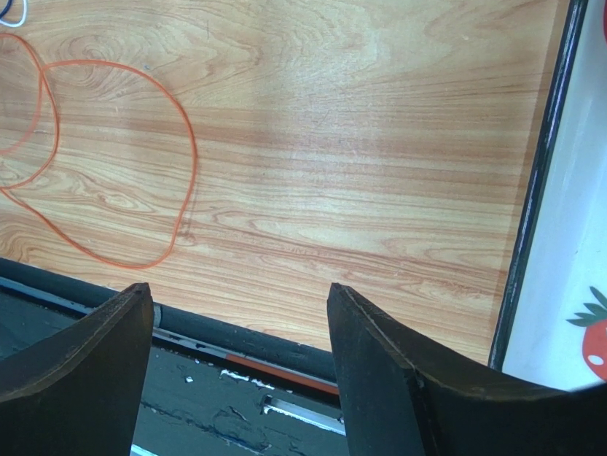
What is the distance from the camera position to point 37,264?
1.204 ft

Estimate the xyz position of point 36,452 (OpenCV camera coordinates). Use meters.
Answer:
(-0.038, 0.032, 0.062)

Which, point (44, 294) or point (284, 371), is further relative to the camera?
point (44, 294)

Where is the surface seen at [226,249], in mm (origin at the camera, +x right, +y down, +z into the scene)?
(-47, 13, 285)

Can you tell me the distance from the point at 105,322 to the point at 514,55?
0.180 meters

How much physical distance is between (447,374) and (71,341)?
71 millimetres

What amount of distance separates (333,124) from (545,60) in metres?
0.088

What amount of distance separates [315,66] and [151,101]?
0.103 meters

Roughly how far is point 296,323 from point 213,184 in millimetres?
97

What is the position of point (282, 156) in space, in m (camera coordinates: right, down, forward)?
(-0.012, -0.037, 0.248)

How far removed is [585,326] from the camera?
21.9 cm

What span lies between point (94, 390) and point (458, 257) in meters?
0.186

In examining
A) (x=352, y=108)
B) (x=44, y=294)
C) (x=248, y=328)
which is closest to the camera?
(x=352, y=108)

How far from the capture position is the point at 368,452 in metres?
0.102

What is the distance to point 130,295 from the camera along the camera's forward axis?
0.405 feet

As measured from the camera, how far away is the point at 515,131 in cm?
20.5

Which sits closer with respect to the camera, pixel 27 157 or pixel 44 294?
pixel 27 157

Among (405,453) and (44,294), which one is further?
(44,294)

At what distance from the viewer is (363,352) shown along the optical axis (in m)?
0.104

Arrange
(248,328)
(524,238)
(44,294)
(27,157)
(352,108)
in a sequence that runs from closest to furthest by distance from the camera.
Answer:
(524,238) → (352,108) → (248,328) → (27,157) → (44,294)

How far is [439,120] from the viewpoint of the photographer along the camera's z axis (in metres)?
0.214

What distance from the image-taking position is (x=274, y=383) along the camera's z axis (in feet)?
1.019

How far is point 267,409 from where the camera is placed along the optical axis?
318 mm
